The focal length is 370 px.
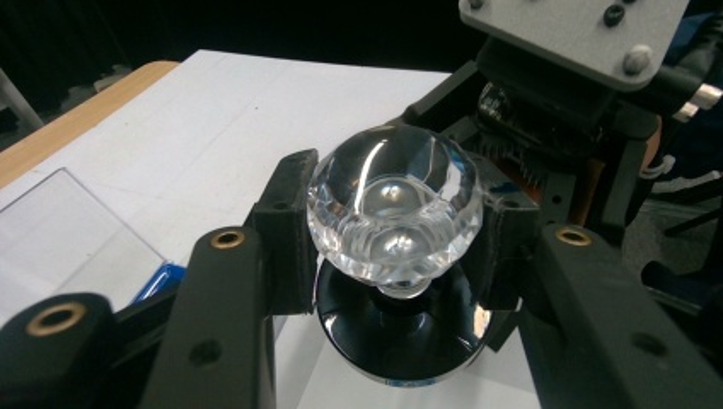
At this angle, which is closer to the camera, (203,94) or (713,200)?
(203,94)

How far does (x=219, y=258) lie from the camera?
7.1 cm

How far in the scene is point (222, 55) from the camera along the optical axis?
0.524 metres

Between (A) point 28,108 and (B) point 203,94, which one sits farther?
(A) point 28,108

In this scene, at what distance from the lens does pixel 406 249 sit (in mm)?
83

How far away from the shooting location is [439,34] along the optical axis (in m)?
0.736

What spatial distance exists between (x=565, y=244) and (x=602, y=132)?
98mm

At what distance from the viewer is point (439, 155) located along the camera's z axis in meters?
0.097

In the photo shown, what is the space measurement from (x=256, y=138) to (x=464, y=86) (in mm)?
255

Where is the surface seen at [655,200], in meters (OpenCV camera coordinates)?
(0.931, -0.012, 1.152)

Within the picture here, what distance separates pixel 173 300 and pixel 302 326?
164 mm

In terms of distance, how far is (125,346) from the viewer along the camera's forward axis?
6.6cm

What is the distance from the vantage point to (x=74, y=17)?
1699 mm

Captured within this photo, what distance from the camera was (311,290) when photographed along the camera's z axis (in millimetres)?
89

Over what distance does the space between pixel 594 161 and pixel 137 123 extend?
0.436 m

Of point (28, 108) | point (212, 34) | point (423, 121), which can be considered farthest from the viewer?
point (28, 108)

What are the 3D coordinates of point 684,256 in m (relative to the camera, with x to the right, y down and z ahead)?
(0.887, 0.144, 1.000)

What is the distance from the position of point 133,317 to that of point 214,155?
0.316 m

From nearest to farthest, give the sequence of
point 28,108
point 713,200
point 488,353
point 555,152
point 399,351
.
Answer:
point 399,351 → point 555,152 → point 488,353 → point 713,200 → point 28,108

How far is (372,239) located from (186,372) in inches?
1.82

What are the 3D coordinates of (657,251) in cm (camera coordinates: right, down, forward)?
(82.6, 13.2, 101.7)

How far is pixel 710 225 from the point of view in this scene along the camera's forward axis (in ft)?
3.508
